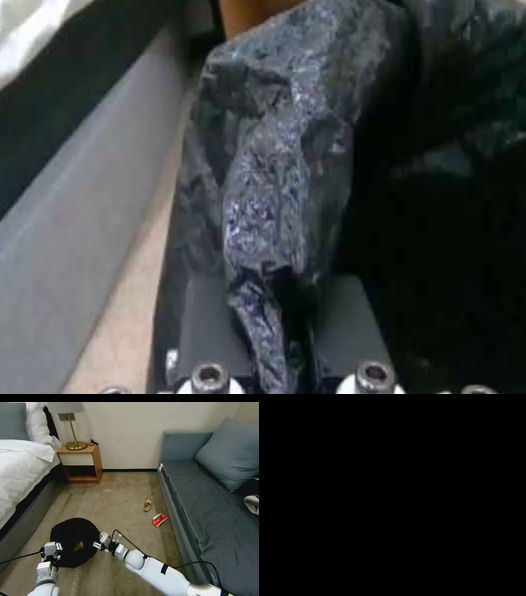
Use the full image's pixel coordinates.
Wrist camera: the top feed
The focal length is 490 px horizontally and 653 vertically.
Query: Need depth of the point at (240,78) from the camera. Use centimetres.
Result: 12.3
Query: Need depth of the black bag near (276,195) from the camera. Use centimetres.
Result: 10.3
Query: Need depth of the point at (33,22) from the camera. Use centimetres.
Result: 59.6
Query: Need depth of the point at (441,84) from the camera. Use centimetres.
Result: 16.7
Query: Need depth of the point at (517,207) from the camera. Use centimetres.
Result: 20.9
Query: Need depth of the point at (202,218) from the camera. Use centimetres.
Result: 13.5
